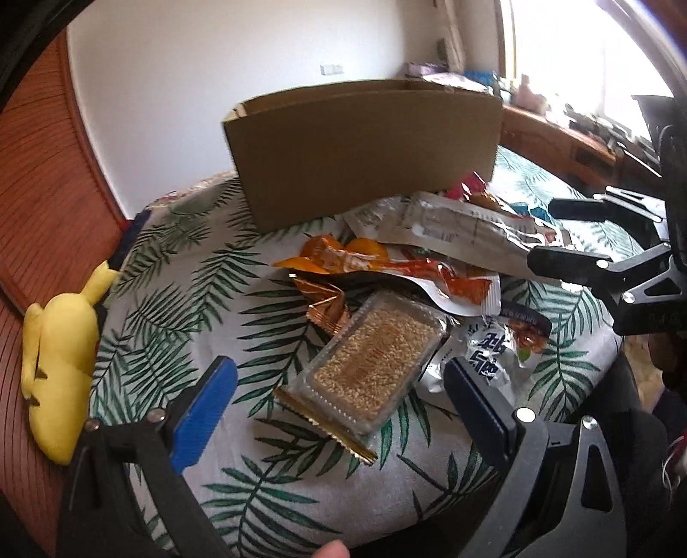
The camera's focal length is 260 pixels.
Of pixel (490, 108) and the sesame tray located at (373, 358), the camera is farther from pixel (490, 108).
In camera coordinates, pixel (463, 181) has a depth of 0.24 m.
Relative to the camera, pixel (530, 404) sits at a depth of 0.11 m.
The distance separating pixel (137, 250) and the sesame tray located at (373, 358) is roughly 0.34 m.
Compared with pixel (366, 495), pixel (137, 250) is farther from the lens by 0.18 m.
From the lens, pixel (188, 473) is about 0.11 m away.
